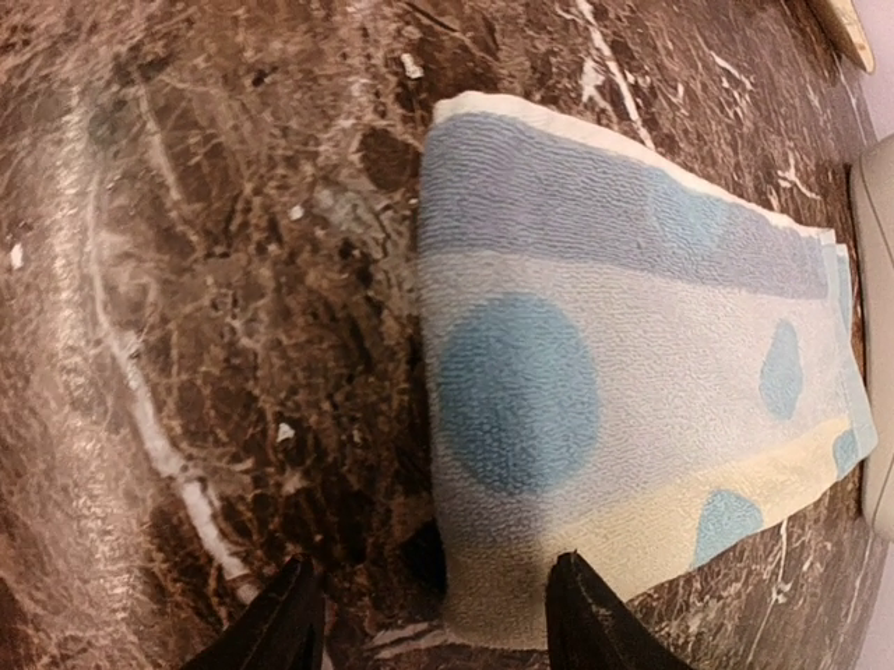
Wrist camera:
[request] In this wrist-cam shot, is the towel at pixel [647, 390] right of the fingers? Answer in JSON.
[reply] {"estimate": true}
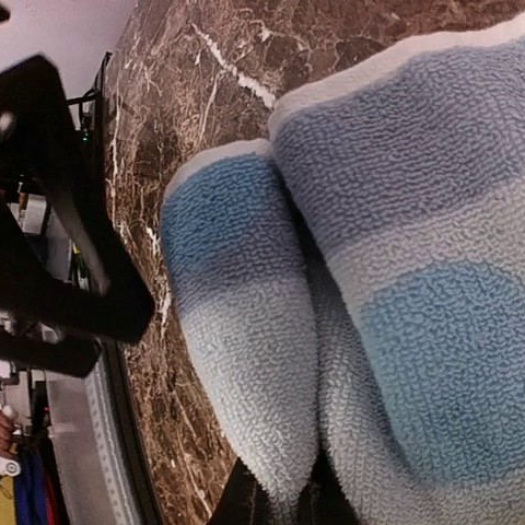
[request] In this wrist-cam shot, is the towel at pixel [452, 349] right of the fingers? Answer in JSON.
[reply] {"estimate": true}
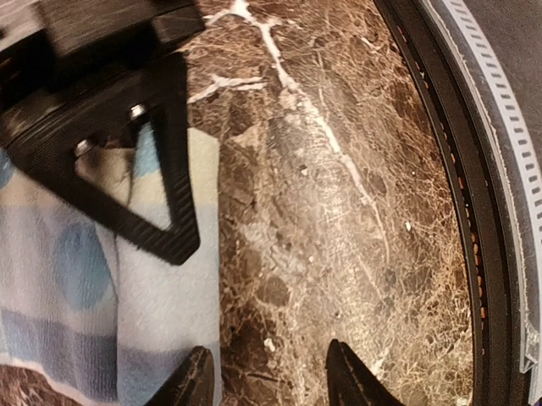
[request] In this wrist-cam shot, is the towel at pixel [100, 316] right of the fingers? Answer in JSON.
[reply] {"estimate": false}
